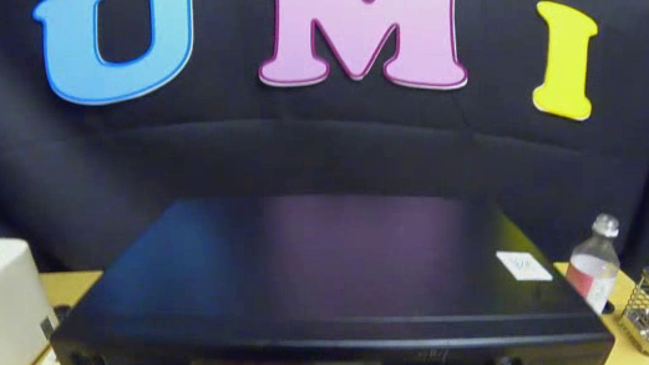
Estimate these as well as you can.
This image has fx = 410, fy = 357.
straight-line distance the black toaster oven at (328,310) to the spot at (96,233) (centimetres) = 70.5
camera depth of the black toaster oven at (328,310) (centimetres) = 20.3
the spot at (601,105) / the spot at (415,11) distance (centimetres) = 46.4
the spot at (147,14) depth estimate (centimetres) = 65.2
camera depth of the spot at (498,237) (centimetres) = 30.8
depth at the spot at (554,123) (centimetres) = 76.9
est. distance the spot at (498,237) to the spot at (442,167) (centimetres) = 48.6
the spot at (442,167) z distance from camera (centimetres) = 77.9
